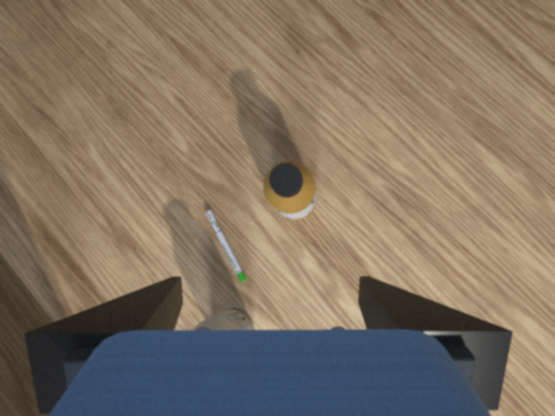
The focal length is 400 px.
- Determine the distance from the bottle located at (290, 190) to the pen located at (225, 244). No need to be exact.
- approximately 148 mm
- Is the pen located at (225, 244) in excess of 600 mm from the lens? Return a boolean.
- false
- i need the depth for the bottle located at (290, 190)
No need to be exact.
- approximately 355 mm
